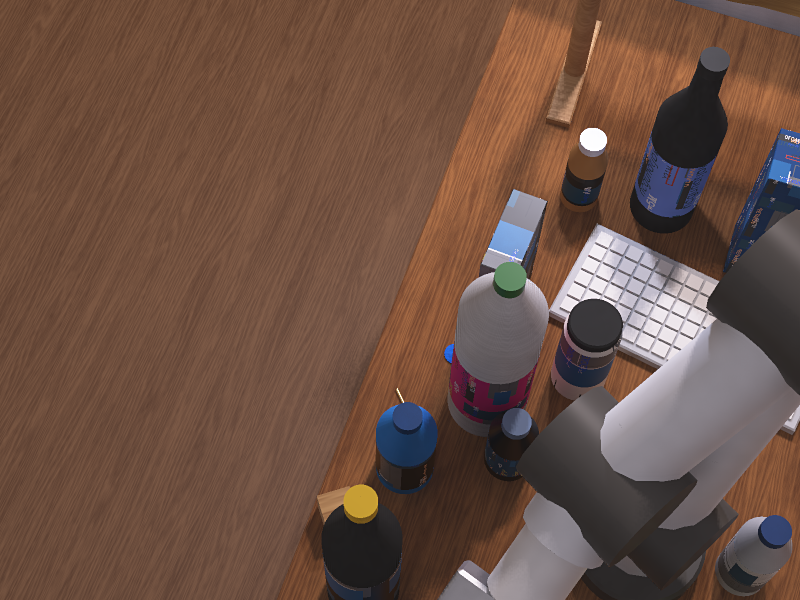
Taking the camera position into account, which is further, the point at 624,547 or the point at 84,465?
the point at 84,465

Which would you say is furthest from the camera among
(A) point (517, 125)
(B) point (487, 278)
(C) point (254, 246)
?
(C) point (254, 246)

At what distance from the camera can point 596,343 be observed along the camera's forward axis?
4.875ft

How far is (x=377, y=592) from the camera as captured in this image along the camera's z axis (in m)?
1.400

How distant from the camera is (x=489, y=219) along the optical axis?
1715mm

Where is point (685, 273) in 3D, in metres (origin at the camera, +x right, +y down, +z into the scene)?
(0.328, -0.030, 1.670)

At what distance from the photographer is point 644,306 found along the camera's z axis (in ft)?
5.417

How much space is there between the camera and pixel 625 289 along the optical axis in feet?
5.457

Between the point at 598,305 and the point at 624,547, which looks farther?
the point at 598,305

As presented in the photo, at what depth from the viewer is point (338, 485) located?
1.572 meters

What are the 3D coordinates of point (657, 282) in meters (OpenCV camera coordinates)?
(0.295, -0.020, 1.664)

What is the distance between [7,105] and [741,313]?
6.219ft

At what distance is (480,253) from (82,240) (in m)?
1.091

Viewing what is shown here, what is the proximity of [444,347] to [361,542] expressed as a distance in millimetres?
385

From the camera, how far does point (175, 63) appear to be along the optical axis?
8.956 feet

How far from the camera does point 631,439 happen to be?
1.190 m

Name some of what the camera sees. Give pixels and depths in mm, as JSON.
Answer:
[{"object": "bottle", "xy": [754, 555], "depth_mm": 1426}]

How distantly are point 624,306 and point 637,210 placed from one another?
0.124m
